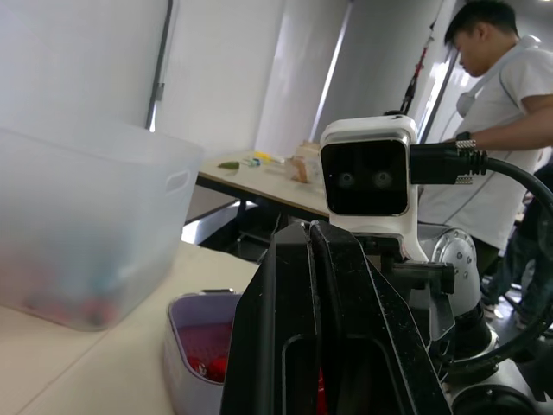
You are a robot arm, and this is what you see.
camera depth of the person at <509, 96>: 98.7 cm
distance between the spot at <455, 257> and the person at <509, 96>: 98.5 cm
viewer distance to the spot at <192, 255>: 68.8 cm
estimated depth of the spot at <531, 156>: 98.0 cm
